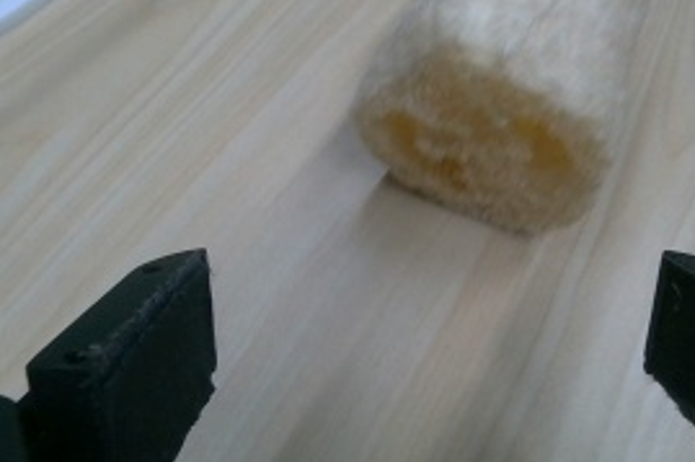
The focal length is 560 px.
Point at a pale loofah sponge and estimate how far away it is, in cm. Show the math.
Position in the image: (489, 101)
Edge pixels: (393, 34), (623, 94)
Size in pixels = sqrt((623 - 393)**2 + (94 - 34)**2) = 238 px
True size ~ 5.1 cm
Distance = focal length * true size / size in pixels = 560 * 5.1 / 238 = 12.0 cm
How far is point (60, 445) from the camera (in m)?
0.06
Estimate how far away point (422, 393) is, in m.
0.14
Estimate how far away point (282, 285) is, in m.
0.15
